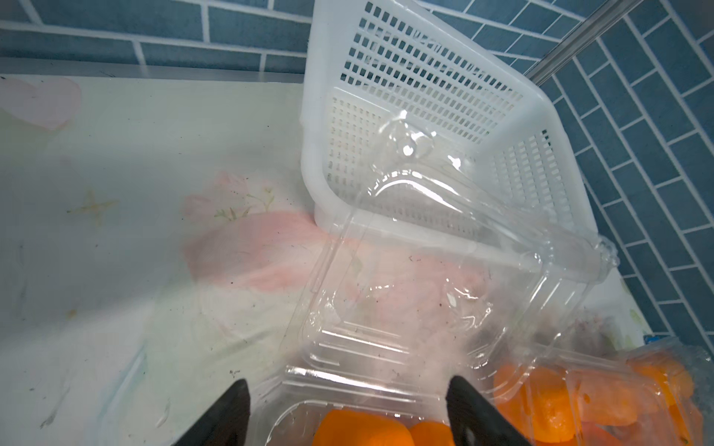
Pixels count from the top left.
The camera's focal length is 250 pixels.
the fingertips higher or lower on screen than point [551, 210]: Lower.
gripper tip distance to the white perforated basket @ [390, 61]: 343 millimetres.
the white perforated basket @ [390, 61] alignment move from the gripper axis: 53 millimetres right / 132 millimetres up.
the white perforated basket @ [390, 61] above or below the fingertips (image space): Above.
